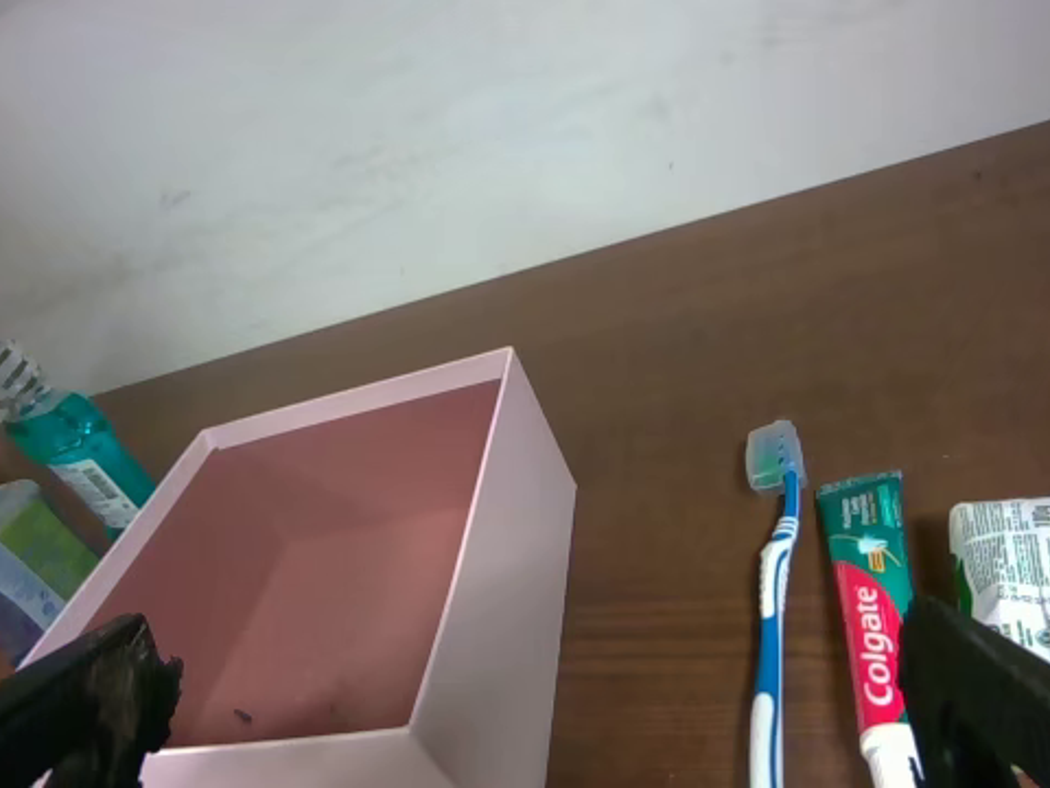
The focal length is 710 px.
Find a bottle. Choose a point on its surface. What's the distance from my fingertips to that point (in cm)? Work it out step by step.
Where the fingertips would meet: at (497, 652), depth ≈ 9.5 cm
Bottle: at (55, 423), depth ≈ 41.8 cm
Ahead = object depth - fingertip depth = 41.8 - 9.5 = 32.3 cm
Right of the fingertips ≈ -26.3 cm
Down from the fingertips ≈ -1.6 cm
Straight-line distance = √(ahead² + right² + down²) = √(32.3² + (-26.3)² + (-1.6)²) = 41.7 cm
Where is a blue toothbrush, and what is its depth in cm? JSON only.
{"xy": [775, 449], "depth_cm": 32.7}
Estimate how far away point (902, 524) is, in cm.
26.8
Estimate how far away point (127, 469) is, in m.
0.453
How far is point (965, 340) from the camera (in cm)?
35.6
